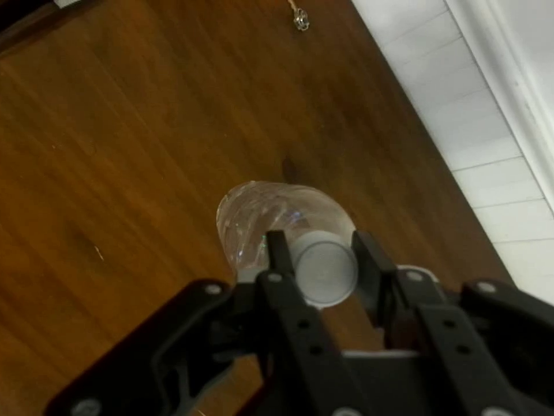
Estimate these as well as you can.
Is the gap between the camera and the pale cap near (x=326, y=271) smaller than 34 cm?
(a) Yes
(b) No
(a)
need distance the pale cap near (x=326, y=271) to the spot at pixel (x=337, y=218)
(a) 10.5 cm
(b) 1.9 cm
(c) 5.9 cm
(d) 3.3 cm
(d)
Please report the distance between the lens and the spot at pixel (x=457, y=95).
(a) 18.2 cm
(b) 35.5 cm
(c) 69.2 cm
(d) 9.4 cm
(c)
